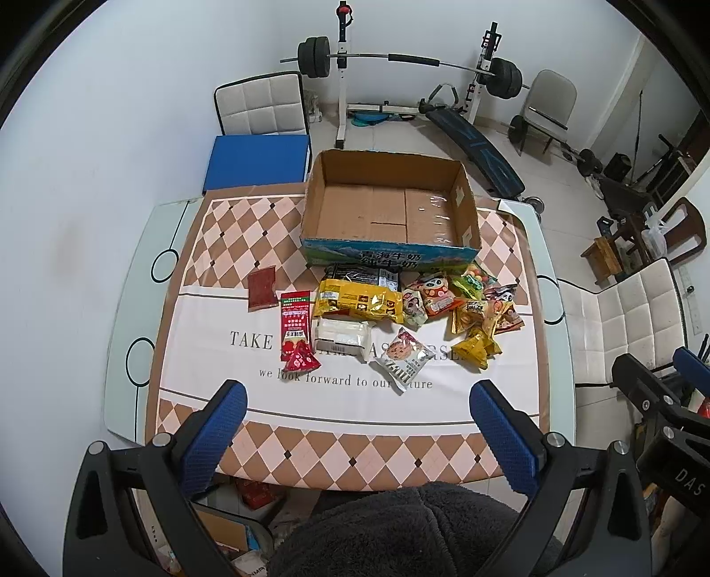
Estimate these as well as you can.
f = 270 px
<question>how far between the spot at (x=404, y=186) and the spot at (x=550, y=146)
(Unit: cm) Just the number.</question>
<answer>229.8</answer>
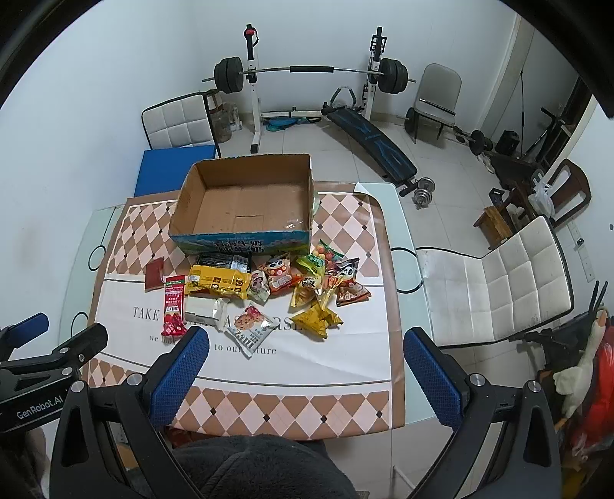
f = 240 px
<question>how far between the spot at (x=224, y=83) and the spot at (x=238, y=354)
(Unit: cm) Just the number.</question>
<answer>165.0</answer>
